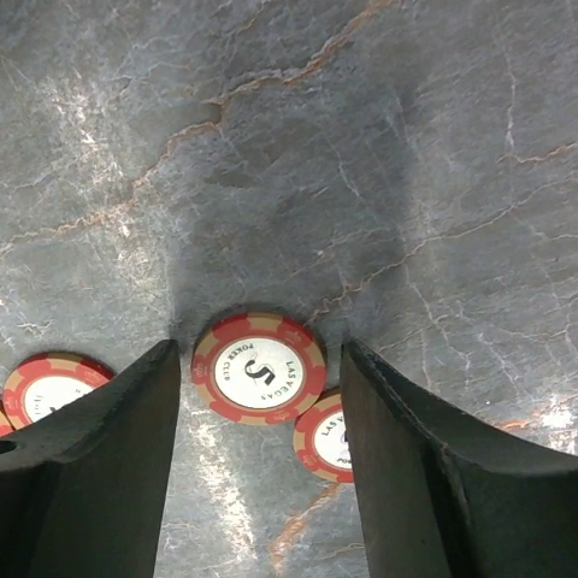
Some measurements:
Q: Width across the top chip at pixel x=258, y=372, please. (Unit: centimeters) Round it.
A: 4 centimetres
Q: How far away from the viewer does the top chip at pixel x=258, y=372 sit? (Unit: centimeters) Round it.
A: 15 centimetres
